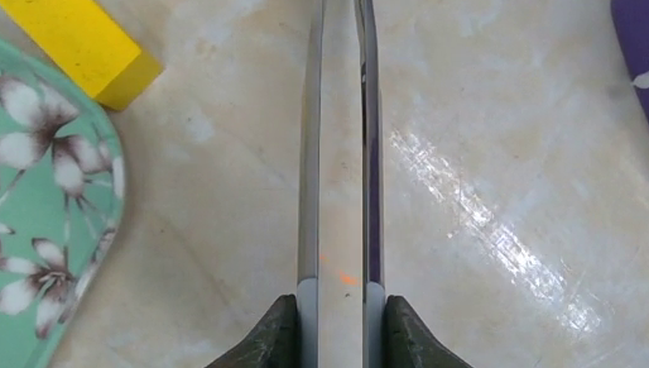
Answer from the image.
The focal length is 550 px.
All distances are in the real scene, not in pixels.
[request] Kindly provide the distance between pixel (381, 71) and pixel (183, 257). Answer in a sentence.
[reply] Going straight from pixel (381, 71) to pixel (183, 257) covers 10.7 centimeters.
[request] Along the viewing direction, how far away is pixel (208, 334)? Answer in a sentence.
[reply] Relative to the camera, pixel (208, 334) sits at a depth of 21.7 centimeters.
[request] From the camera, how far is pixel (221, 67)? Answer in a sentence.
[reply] Measured from the camera, pixel (221, 67) is 22.1 centimeters away.
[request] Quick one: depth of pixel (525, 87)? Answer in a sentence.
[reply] The range from the camera to pixel (525, 87) is 21.7 centimeters.
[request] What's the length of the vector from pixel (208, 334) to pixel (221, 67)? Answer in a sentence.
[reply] Pixel (221, 67) lies at a distance from pixel (208, 334) of about 10.5 centimeters.
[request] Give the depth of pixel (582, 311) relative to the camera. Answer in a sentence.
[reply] From the viewpoint of this photo, pixel (582, 311) is 21.3 centimeters away.
